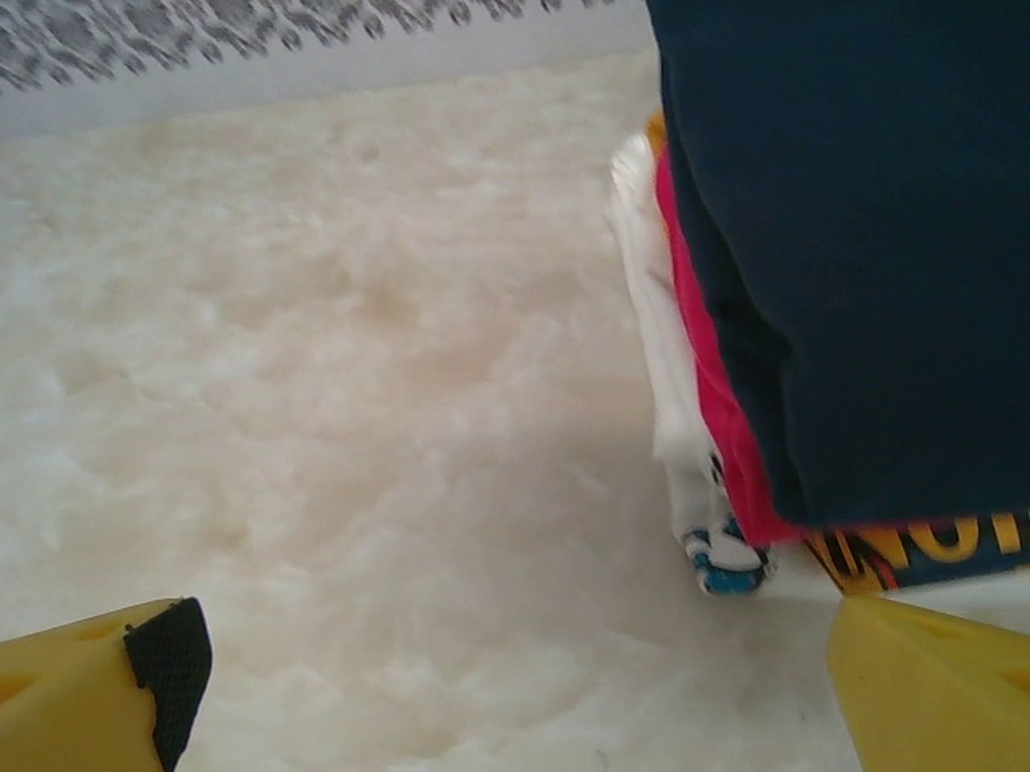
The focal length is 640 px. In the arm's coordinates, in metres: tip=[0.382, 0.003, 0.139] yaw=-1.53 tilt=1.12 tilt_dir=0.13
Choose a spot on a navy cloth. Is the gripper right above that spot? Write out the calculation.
Navy cloth: at (885, 433)
Spot straight below the gripper: (588, 761)
Error right in the picture ≈ 0.075 m
Error up in the picture ≈ 0.045 m
Picture right, in the arm's axes = (cos(yaw), sin(yaw)) = (cos(-1.53), sin(-1.53)) = (0.041, -0.999)
Picture up, in the arm's axes = (-sin(yaw), cos(yaw)) = (0.999, 0.041)
Move = error right × picture right + error up × picture up = 0.075 × (0.041, -0.999) + 0.045 × (0.999, 0.041) = (0.048, -0.073) m
Target = tip + move = (0.382, 0.003) + (0.048, -0.073) = (0.430, -0.070) m
Distance to move = √(0.048² + (-0.073)²) = 0.087 m
Lined up (within 0.02 m)? 0.087 ≥ 0.02, so no
